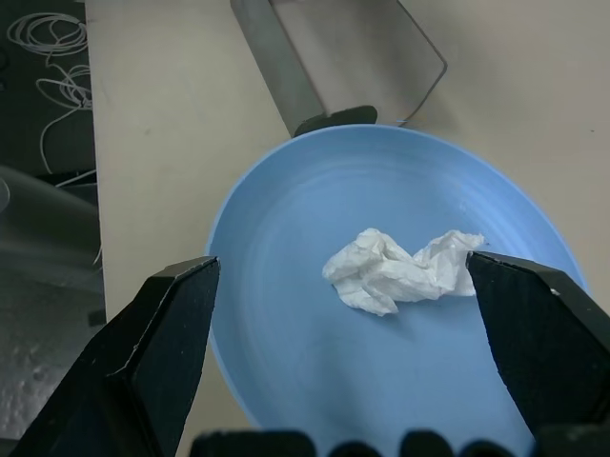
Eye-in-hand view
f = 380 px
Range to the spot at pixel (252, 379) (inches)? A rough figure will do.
6in.
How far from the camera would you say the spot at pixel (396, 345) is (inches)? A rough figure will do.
7in.
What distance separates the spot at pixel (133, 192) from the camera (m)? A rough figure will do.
0.21m.
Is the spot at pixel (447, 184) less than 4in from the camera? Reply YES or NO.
NO.
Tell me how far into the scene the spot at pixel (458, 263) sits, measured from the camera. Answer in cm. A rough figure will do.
16cm.
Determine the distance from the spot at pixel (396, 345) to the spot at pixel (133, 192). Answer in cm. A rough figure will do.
16cm.
